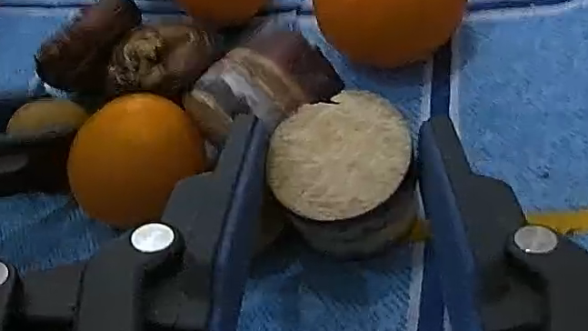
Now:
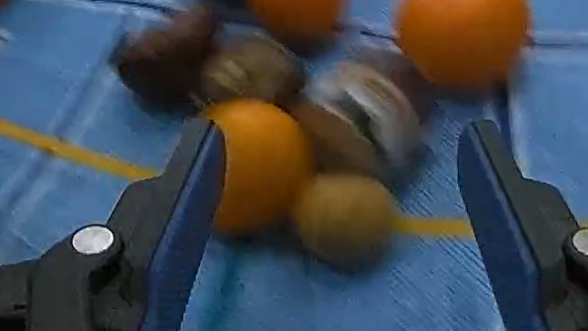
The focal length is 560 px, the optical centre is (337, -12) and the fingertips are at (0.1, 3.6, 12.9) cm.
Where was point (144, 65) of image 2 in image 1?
[53, 65]
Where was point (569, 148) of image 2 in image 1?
[520, 127]
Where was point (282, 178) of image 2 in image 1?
[156, 174]
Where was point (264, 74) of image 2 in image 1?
[171, 65]
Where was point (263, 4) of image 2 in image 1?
out of view
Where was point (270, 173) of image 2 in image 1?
[136, 169]
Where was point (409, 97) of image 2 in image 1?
[302, 83]
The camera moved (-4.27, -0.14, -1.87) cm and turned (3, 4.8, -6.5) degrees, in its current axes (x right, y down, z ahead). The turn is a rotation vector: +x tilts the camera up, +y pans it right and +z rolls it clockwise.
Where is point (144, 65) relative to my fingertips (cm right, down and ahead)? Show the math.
Match in image 1: (53, 65)
Lens distortion: too large to triangulate
Estimated depth ≈ 17.7 cm
Right of the camera ≈ -6.4 cm
Down from the camera ≈ 2.5 cm
From the fingertips = (right, down, depth) − fingertips = (-6.4, 2.5, 17.7) − (0.1, 3.6, 12.9) = (-6.5, -1.1, 4.8) cm
Would closing now pinch that exact spot? no
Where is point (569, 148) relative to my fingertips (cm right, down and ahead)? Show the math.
Match in image 1: (520, 127)
Lens distortion: too large to triangulate
Estimated depth ≈ 16.2 cm
Right of the camera ≈ 7.4 cm
Down from the camera ≈ 5.1 cm
From the fingertips = (right, down, depth) − fingertips = (7.4, 5.1, 16.2) − (0.1, 3.6, 12.9) = (7.3, 1.5, 3.3) cm
Would closing now pinch that exact spot? no
